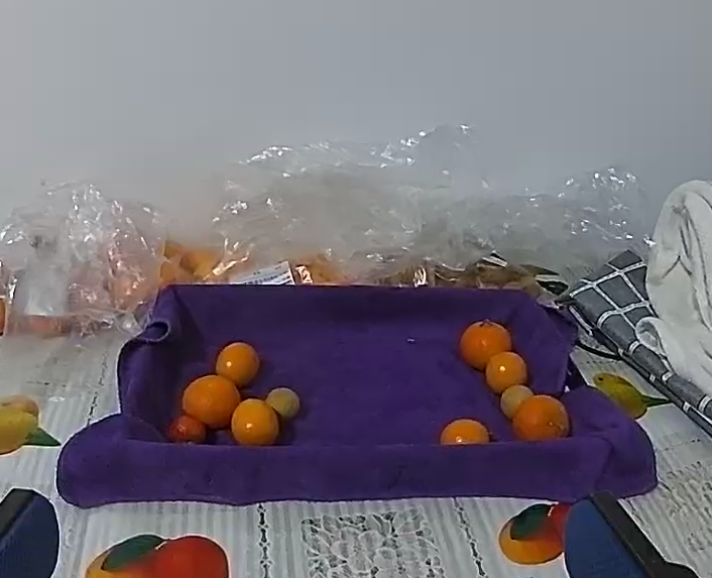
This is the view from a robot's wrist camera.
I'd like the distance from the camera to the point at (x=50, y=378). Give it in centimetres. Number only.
45.2
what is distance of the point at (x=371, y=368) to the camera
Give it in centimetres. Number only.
49.4
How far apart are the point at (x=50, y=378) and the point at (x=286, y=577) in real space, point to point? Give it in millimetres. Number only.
263
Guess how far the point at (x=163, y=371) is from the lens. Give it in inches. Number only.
17.4
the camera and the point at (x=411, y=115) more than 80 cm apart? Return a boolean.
false
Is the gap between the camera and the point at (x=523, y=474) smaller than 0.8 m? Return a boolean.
true
